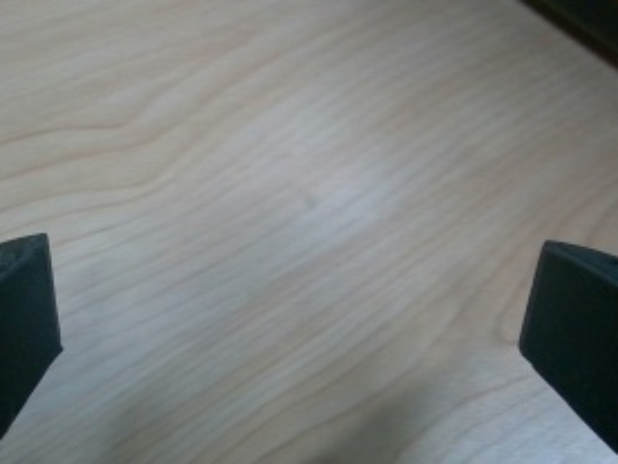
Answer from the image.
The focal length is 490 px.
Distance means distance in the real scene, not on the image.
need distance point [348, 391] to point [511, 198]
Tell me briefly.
Just about 8.0 centimeters.
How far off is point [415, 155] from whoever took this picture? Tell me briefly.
Estimated at 16.2 centimeters.
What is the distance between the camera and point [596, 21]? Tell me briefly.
About 20.3 centimeters.
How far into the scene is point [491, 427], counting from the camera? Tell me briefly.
Roughly 12.2 centimeters from the viewpoint.
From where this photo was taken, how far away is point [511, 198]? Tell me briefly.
It's roughly 15.8 centimeters from the lens.
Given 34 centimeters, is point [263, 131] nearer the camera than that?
Yes.
